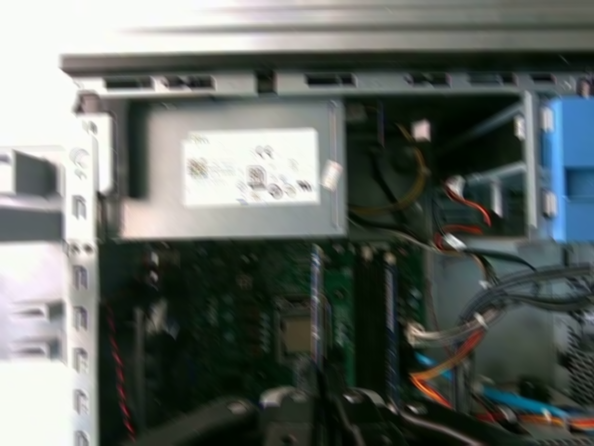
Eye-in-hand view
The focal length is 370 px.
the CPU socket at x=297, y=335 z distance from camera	34.8 centimeters
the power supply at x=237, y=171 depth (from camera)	21.3 centimeters
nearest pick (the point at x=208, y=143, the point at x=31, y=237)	the point at x=208, y=143
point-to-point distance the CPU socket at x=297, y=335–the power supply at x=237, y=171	19.4 centimeters
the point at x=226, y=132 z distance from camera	21.3 centimeters
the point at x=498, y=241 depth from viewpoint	24.3 centimeters
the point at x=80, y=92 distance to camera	20.3 centimeters
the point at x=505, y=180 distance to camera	27.0 centimeters
